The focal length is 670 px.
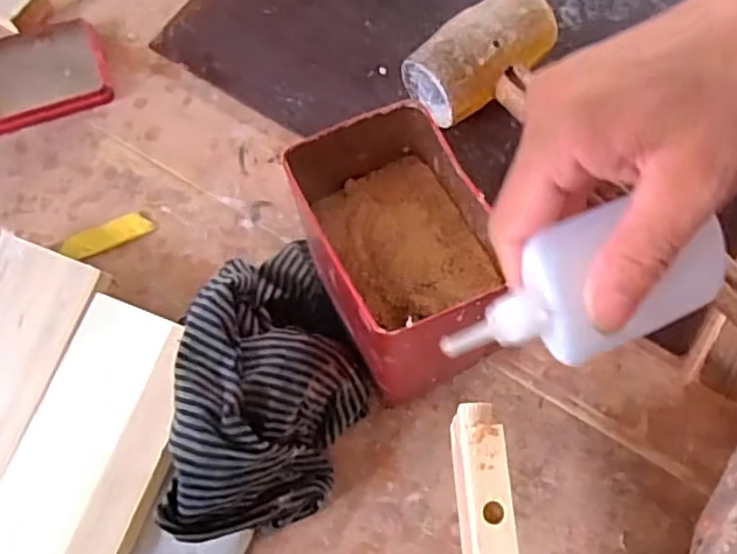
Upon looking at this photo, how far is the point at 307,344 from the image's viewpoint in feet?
1.22

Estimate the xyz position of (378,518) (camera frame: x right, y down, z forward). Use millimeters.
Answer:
(6, 149, 413)

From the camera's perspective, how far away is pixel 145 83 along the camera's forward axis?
525 millimetres

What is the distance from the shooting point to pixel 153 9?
0.55m

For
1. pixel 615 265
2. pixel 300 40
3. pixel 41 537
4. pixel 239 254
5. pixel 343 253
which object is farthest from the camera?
pixel 300 40

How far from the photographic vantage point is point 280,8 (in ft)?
1.75

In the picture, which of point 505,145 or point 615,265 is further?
point 505,145

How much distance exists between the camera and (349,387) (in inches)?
15.41

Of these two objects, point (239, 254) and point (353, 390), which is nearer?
point (353, 390)

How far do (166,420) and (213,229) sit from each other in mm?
140

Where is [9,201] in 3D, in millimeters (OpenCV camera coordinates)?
(-251, -53, 496)

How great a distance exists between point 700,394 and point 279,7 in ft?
1.37

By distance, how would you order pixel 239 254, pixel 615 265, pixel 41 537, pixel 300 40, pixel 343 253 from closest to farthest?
pixel 615 265, pixel 343 253, pixel 41 537, pixel 239 254, pixel 300 40

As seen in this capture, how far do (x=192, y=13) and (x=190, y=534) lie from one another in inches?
15.36

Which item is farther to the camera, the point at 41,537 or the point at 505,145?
the point at 505,145

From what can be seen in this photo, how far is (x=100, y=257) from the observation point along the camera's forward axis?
1.562ft

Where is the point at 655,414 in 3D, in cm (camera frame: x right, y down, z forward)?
(18.8, 9.0, 42.4)

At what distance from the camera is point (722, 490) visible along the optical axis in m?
0.37

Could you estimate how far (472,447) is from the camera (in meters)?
0.25

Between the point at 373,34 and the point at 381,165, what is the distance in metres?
0.20

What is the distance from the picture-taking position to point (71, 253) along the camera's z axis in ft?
1.57

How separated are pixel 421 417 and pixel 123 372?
188 millimetres

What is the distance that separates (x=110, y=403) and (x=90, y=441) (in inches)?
0.95
